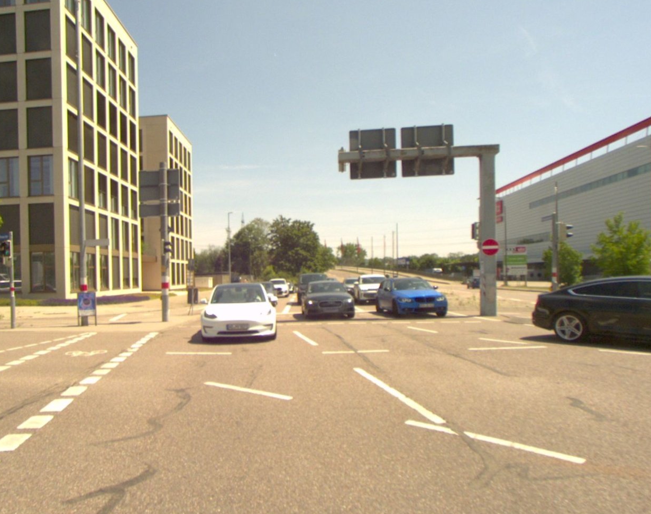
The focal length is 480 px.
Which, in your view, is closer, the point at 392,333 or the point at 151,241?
the point at 392,333

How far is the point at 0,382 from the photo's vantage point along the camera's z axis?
7.10 meters

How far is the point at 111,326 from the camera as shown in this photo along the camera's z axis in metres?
17.2

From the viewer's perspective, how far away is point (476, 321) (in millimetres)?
17245

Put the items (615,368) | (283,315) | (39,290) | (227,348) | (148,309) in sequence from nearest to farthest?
(615,368)
(227,348)
(283,315)
(148,309)
(39,290)

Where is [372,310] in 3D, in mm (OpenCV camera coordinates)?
(1910, 2560, 23755)

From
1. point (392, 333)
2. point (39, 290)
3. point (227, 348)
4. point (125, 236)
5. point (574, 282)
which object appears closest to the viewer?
point (227, 348)

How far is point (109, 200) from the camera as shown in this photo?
4009 centimetres

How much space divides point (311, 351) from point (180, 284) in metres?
57.5

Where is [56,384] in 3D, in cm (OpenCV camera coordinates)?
(-439, 207, 703)

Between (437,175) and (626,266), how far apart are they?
42.6m

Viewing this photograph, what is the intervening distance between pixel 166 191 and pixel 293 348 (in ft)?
32.9

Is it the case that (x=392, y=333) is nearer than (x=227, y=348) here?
No

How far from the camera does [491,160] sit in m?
18.0

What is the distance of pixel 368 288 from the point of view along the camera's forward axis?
87.7 ft

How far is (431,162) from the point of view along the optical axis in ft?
61.2

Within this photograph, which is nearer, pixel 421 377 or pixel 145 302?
pixel 421 377

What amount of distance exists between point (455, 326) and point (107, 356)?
10.5 meters

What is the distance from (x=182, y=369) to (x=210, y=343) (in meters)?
2.95

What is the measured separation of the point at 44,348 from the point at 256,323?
18.5ft

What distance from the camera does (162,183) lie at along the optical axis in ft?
59.5

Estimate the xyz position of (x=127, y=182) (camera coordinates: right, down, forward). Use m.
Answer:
(-19.58, -7.39, 44.71)

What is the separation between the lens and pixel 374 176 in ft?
60.8
